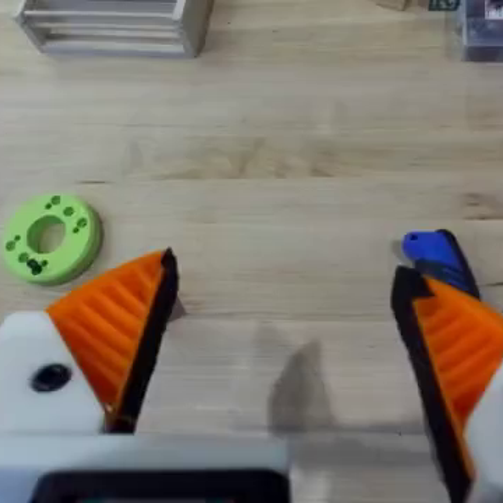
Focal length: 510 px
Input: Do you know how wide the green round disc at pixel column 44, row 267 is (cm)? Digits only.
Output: 9.1
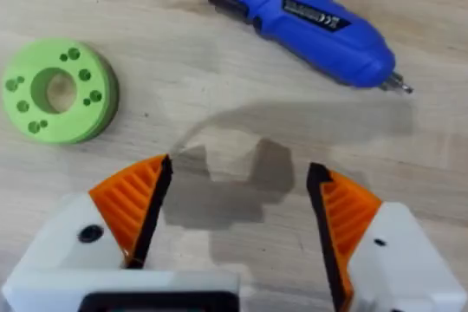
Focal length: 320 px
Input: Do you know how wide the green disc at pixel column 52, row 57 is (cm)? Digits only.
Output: 8.9
